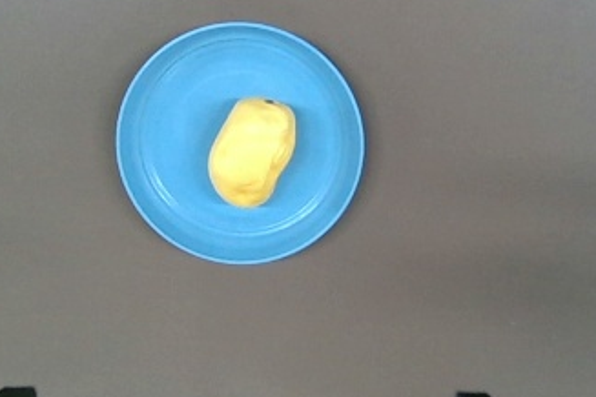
1. Would a photo of the light-blue plate at pixel (179,101) taken from the same distance as one of the yellow potato show it larger? Answer in JSON.
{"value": "yes"}
2. Which would use up less space in a suitcase: the light-blue plate at pixel (179,101) or the yellow potato? Answer in JSON.
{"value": "the yellow potato"}
